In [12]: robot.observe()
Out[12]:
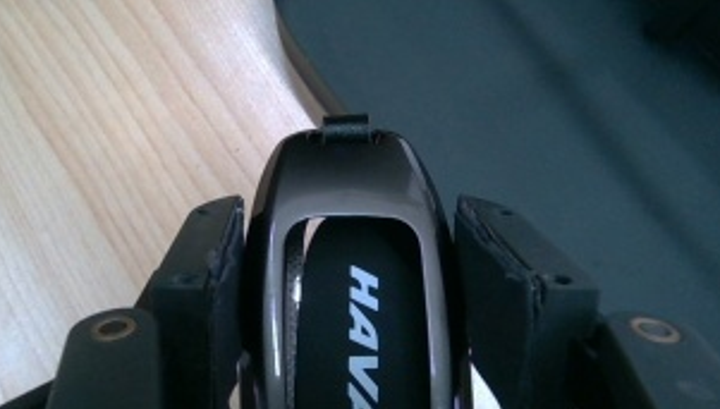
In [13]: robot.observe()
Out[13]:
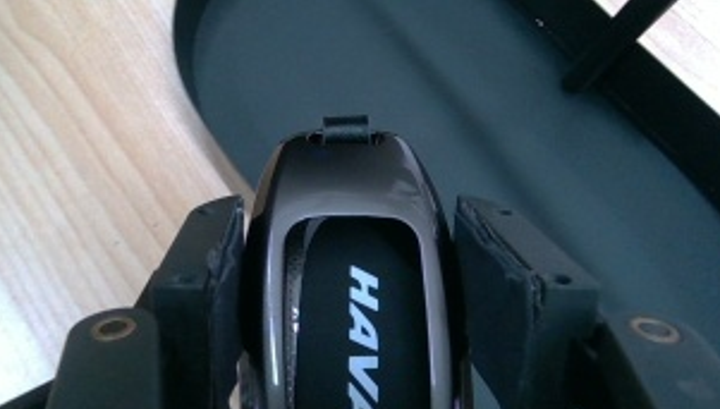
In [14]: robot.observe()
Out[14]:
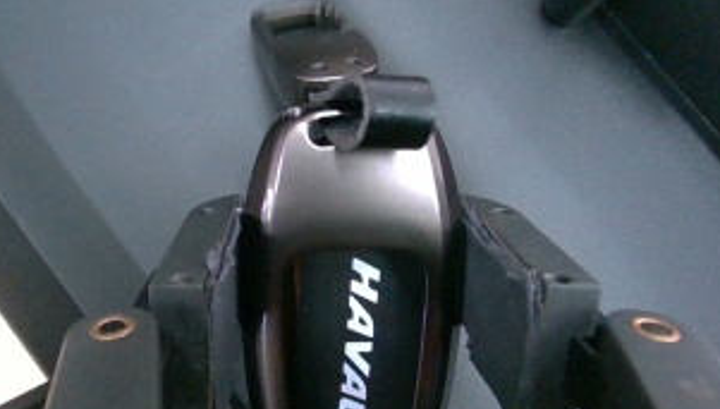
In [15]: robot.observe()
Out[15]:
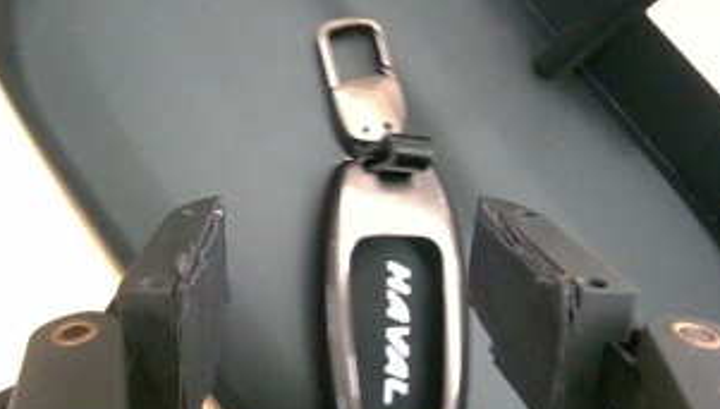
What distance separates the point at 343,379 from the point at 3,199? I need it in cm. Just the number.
10.8
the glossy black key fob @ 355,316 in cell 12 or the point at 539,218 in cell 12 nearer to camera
glossy black key fob @ 355,316 in cell 12
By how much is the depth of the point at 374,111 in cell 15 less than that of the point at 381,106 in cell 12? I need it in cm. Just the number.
7.3
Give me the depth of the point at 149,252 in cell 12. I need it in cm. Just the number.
21.1
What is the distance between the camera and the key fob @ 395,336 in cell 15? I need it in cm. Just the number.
13.6
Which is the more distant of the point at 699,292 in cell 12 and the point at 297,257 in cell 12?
point at 699,292 in cell 12
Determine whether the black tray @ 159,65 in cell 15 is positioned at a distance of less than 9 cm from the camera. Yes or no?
no
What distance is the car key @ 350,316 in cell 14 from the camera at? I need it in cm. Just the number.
8.3
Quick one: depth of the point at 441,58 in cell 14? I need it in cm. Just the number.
13.5
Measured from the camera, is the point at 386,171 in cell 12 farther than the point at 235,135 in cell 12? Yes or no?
no
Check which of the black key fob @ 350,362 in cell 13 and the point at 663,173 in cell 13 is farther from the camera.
point at 663,173 in cell 13
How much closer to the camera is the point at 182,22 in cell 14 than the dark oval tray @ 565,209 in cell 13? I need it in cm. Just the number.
9.7
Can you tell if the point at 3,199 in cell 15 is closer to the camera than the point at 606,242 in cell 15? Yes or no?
yes
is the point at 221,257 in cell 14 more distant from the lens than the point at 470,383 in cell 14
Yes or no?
no
